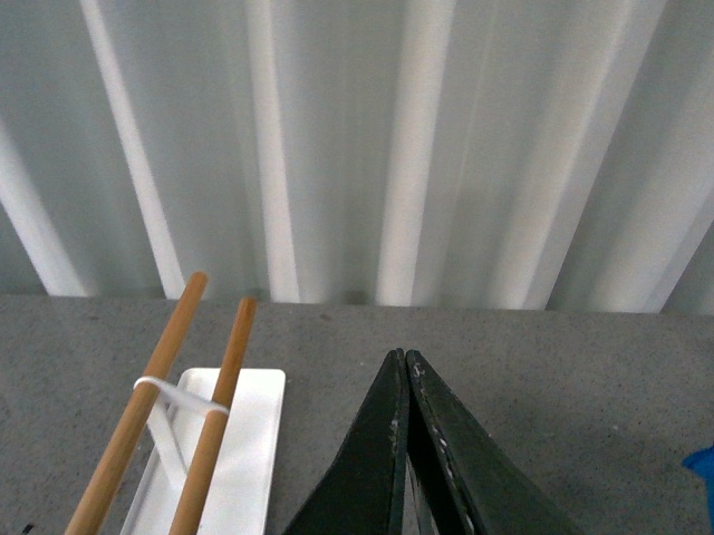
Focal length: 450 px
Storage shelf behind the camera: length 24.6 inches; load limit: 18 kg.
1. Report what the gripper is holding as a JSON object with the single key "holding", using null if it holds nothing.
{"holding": null}
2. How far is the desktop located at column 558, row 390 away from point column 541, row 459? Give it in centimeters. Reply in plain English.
Between the desktop located at column 558, row 390 and point column 541, row 459, the distance is 9.9 centimetres.
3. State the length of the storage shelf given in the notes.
The storage shelf is 24.6 inches long.
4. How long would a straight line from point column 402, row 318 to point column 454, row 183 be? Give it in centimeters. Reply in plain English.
Point column 402, row 318 and point column 454, row 183 sit about 18.2 centimetres from each other.
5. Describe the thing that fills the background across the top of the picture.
It is a pale grey curtain hanging in vertical folds.
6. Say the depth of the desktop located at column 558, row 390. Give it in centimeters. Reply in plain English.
The range from the camera to the desktop located at column 558, row 390 is 48.6 centimetres.
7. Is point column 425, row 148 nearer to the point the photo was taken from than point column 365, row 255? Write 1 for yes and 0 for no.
1
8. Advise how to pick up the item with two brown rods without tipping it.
Grip it firmly around one of the rods and lift it slowly straight up, keeping its base level.
